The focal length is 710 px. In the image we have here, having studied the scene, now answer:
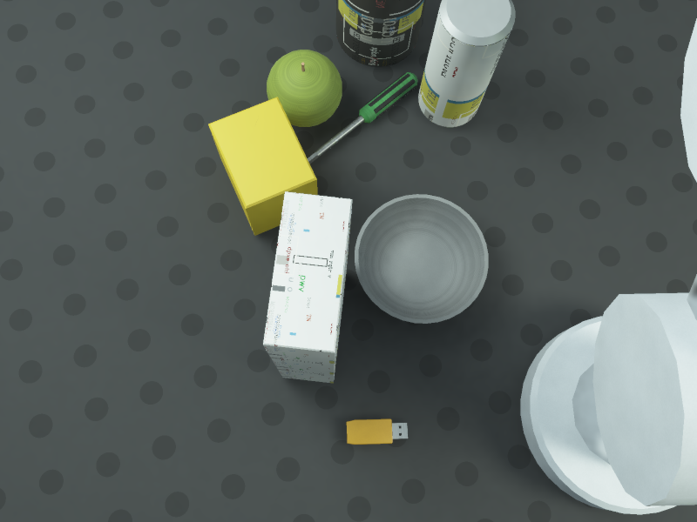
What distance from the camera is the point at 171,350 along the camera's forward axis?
1.831 feet

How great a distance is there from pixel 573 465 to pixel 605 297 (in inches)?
5.67

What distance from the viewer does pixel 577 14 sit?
2.127 feet

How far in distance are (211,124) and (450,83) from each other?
18.5 cm

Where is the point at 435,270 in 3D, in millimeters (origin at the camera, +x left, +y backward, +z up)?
(-70, -576, -7)

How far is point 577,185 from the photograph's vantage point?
603mm

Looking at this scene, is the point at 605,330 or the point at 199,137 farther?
the point at 199,137

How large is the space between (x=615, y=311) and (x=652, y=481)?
0.09m

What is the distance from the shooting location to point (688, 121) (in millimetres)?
312

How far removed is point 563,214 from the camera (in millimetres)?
596

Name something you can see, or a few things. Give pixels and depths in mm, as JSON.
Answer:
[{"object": "USB stick", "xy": [375, 431], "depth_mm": 538}, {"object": "bowl", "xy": [421, 258], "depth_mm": 579}, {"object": "box", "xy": [308, 286], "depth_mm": 400}, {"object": "screwdriver", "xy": [373, 109], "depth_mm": 602}]

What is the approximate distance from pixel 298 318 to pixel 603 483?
0.27 m

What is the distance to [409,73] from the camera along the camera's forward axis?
24.09 inches

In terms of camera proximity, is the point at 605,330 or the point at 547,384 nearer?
the point at 605,330

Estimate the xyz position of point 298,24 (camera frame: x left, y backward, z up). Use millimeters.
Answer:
(45, -638, 212)

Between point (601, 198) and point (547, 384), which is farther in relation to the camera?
point (601, 198)

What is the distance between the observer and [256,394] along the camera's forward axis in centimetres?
55.1

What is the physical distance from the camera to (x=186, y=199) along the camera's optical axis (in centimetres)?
59.1
